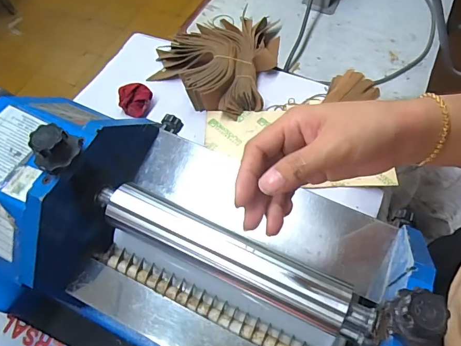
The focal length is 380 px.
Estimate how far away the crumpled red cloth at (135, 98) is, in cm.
68.6
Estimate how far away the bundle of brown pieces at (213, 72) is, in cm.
73.5
